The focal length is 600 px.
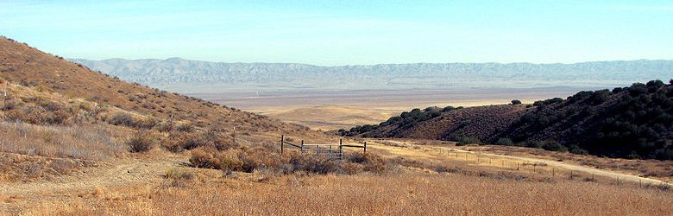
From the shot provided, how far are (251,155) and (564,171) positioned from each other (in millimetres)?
20930

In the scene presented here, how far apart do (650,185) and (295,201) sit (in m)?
20.1

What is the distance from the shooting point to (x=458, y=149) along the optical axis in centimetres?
5084

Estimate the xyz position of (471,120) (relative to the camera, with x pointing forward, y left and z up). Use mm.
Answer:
(74062, -16552, -1534)

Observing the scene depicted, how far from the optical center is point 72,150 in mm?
16703

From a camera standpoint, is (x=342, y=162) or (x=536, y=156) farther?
(x=536, y=156)

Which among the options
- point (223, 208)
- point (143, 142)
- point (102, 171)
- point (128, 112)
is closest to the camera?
point (223, 208)

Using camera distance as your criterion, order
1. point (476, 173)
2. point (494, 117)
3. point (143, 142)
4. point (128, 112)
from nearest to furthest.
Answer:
point (143, 142) < point (476, 173) < point (128, 112) < point (494, 117)

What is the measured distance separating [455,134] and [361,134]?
516 inches

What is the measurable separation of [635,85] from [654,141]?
17.0 m

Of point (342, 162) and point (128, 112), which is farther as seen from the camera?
point (128, 112)

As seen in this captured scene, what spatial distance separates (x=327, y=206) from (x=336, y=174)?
782 centimetres

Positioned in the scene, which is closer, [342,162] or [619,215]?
[619,215]

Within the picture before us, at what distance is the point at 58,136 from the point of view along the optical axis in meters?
18.4

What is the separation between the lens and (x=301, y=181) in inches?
647

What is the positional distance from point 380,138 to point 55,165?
52.1 meters

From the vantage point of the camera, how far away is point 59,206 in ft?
36.1

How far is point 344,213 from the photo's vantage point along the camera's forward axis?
10664 mm

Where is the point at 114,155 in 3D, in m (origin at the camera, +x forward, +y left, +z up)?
(18.12, 6.66, -1.44)

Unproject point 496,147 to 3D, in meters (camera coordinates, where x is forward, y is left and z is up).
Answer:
(53.16, -14.08, -3.45)

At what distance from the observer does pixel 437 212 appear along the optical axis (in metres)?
11.2

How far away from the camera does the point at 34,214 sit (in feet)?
32.4

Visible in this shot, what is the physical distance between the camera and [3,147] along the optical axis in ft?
50.7
